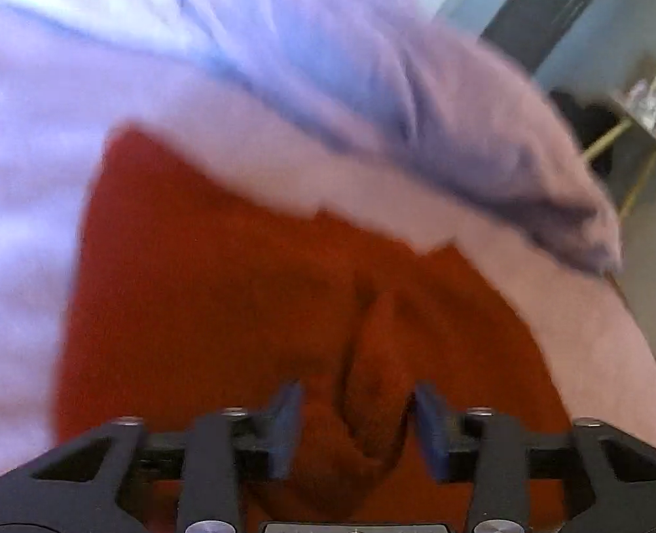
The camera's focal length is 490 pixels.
Input: Of the two, the surface at (475, 74) and the surface at (325, 183), which one is farther back?
Output: surface at (475, 74)
Input: Now find how far the surface at (604, 163) is from the surface at (614, 67). [centimetres] Number only.
Output: 69.8
Input: i need the depth for the surface at (604, 163)
[centimetres] Number only.
Output: 197.4
Input: Say how far the surface at (475, 74) is from the surface at (275, 190). [centimetres] Number only.
Output: 27.9
Input: How far is the surface at (165, 387) from me, looking through this camera? [centimetres] Number only.
Output: 19.1
Input: What's the camera-distance offset of the surface at (165, 50) beyond the surface at (275, 190)? [centimetres] Number only.
Output: 6.8
Input: Find the depth of the surface at (614, 67). [centimetres] Number only.
Output: 217.8
